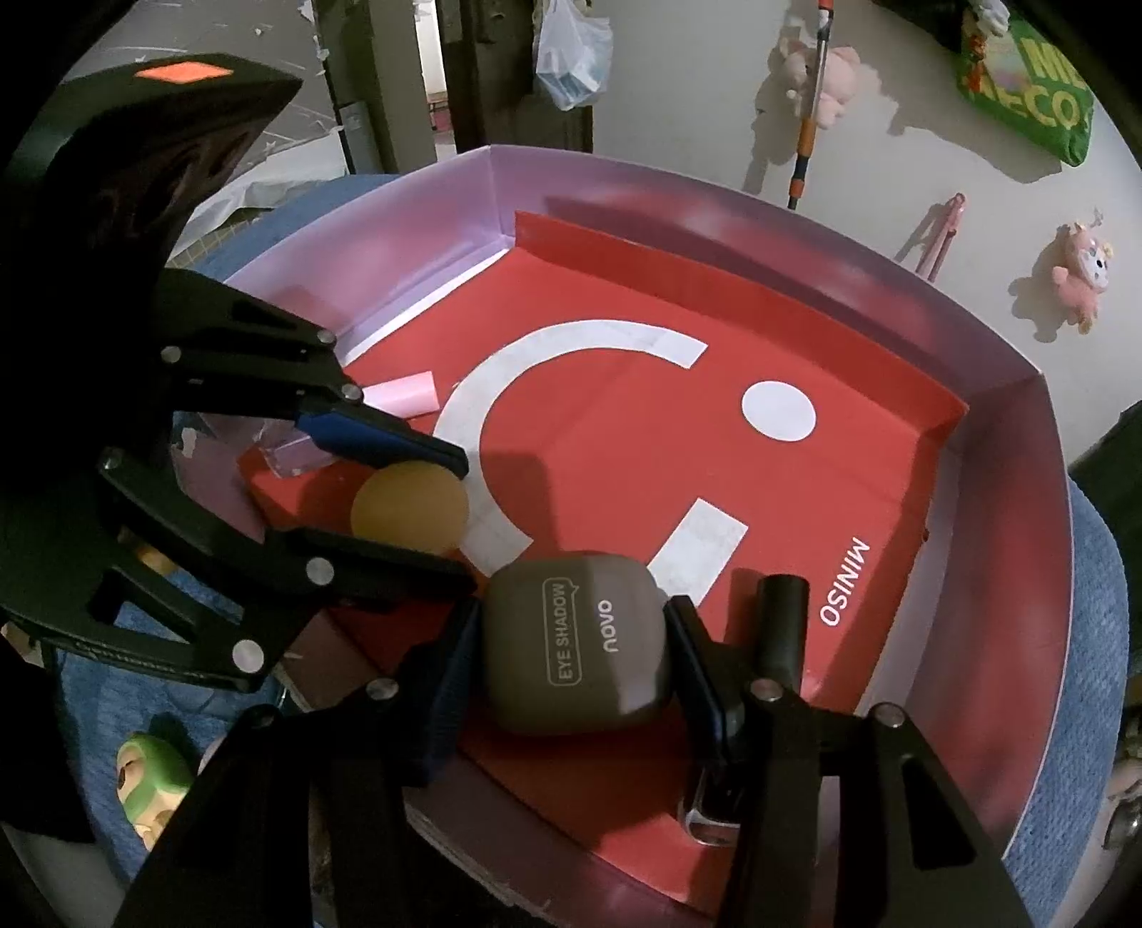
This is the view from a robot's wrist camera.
Q1. How wide does the brown eye-shadow case at column 575, row 643 measure? (in cm)
A1. 4.7

Q2. What is the direct line distance between the brown eye-shadow case at column 575, row 643 and the black cylinder at column 782, row 625? (in cm)
A2. 5.6

Q3. What's the z-distance of the black cylinder at column 782, row 625 from the camera? (in cm)
A3. 10.5

